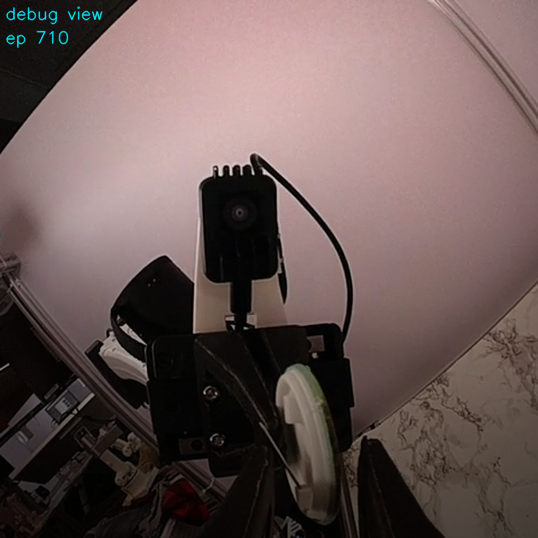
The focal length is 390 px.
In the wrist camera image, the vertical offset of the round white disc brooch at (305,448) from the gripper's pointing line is 11 mm up.
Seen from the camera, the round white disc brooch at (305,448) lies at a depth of 85 mm.
